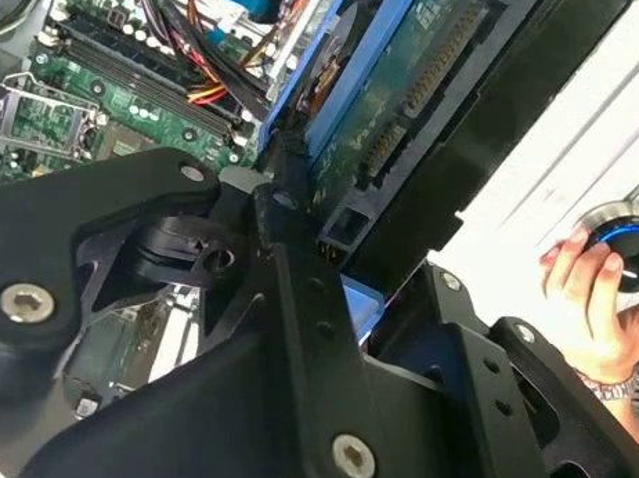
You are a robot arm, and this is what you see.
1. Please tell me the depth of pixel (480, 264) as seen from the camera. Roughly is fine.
52 centimetres.
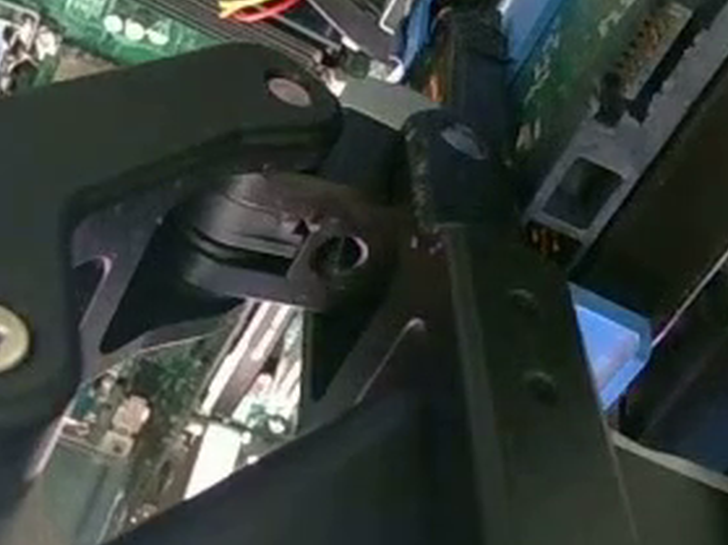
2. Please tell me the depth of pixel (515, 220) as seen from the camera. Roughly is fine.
11 centimetres.
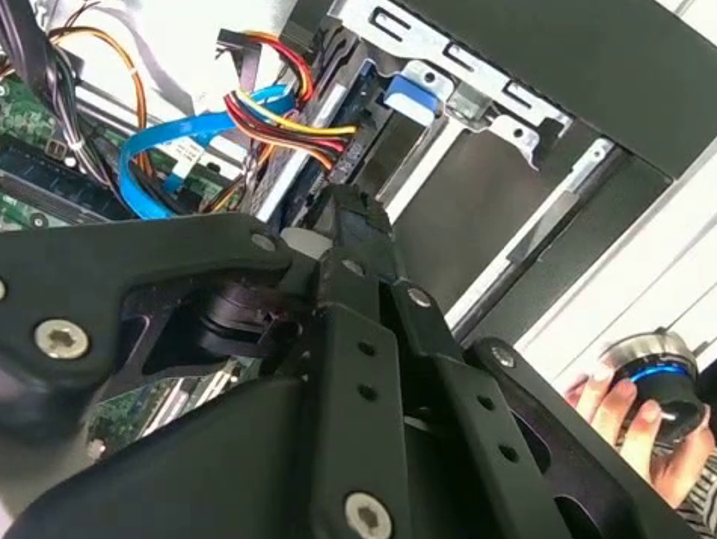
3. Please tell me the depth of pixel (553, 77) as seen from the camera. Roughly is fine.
18 centimetres.
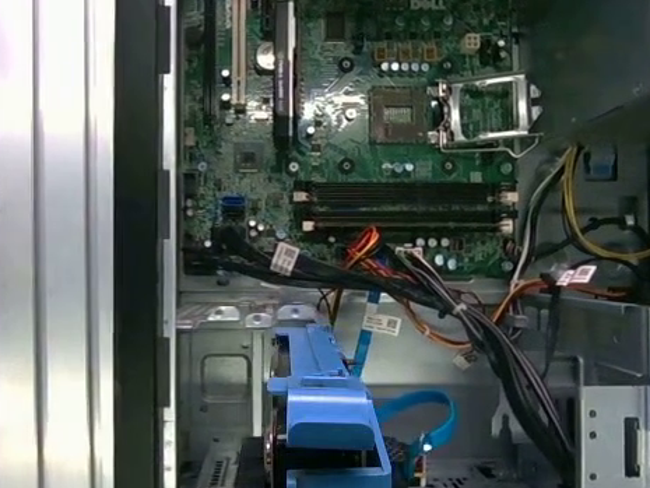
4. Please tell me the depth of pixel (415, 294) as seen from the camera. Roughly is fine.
36 centimetres.
